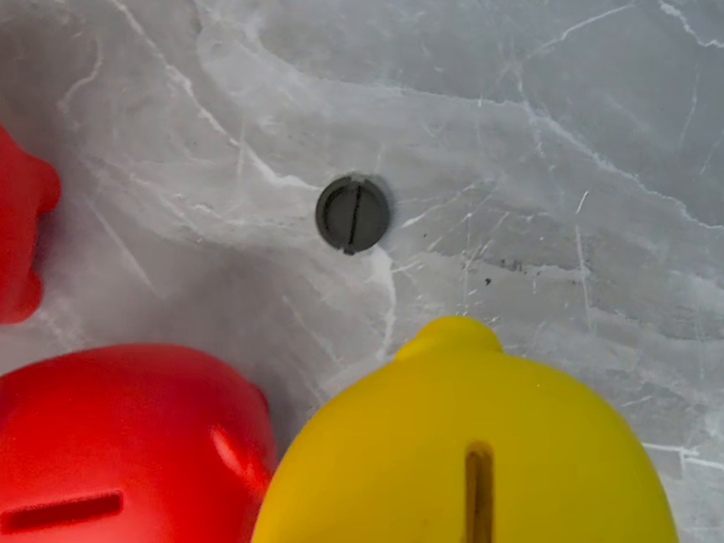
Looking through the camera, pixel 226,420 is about 20.4 centimetres away.
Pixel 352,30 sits 31.6 centimetres from the camera.
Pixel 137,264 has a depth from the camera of 30.8 centimetres.
